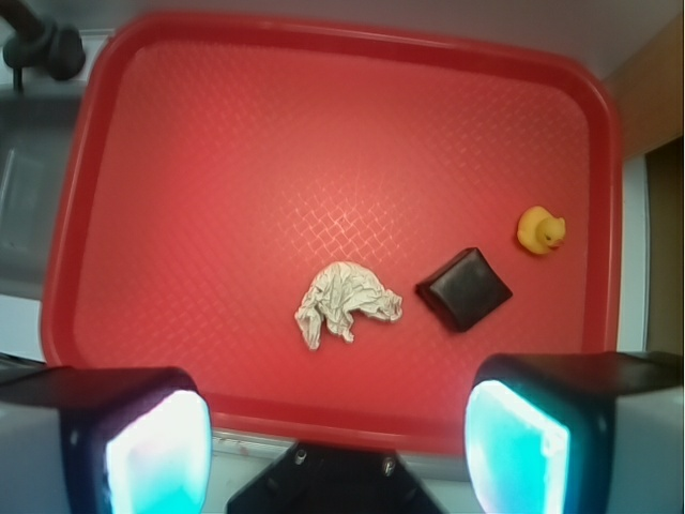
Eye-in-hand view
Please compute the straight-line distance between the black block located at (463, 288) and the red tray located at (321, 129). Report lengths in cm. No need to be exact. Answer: 18 cm
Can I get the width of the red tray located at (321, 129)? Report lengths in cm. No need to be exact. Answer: 46 cm
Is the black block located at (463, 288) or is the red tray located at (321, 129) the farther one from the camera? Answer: The red tray
